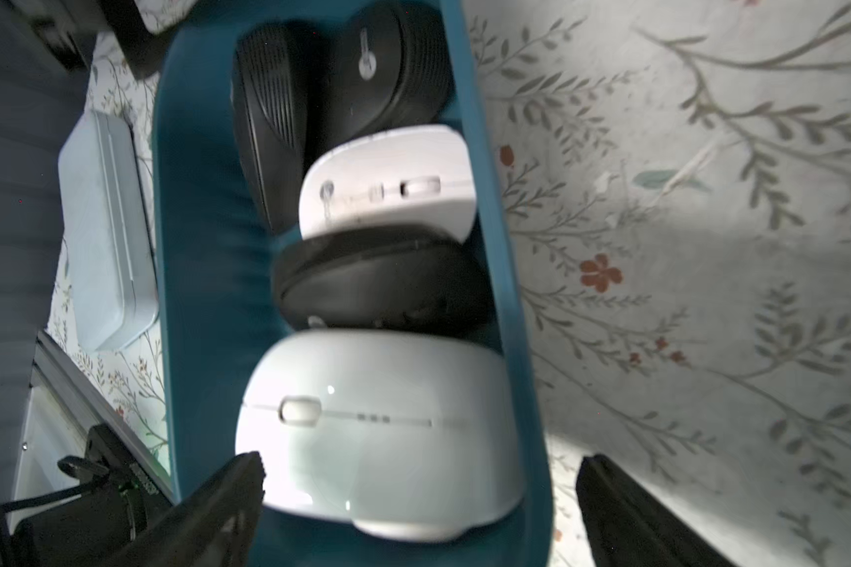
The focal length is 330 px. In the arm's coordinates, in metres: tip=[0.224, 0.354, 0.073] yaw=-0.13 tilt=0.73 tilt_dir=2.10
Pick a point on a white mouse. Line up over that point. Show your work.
White mouse: at (377, 420)
Where the gripper would land: (491, 414)
Error right in the picture ~ -0.025 m
Error up in the picture ~ 0.007 m
Picture right, in the arm's axes = (cos(yaw), sin(yaw)) = (cos(-0.13), sin(-0.13)) = (0.992, -0.130)
Picture up, in the arm's axes = (-sin(yaw), cos(yaw)) = (0.130, 0.992)
Move = error right * picture right + error up * picture up = -0.025 * (0.992, -0.130) + 0.007 * (0.130, 0.992) = (-0.024, 0.010) m
Target = tip + move = (0.224, 0.354) + (-0.024, 0.010) = (0.200, 0.364) m
Distance to move = sqrt((-0.024)**2 + 0.010**2) = 0.026 m
Lined up already (within 0.02 m)? 0.026 >= 0.02, so no
